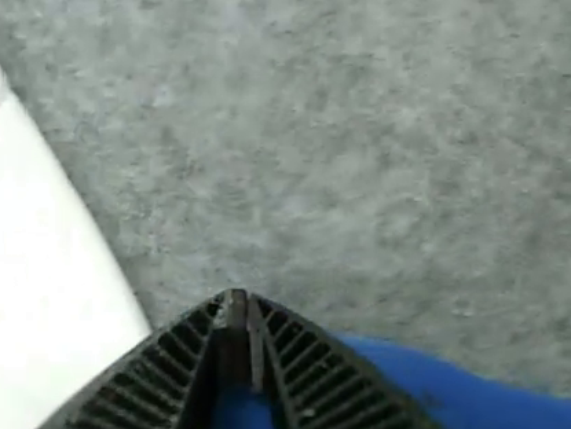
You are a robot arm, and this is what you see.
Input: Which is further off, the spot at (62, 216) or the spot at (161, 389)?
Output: The spot at (62, 216).
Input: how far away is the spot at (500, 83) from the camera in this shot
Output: Roughly 5.9 in.
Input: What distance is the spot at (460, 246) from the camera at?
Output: Roughly 5.7 in.
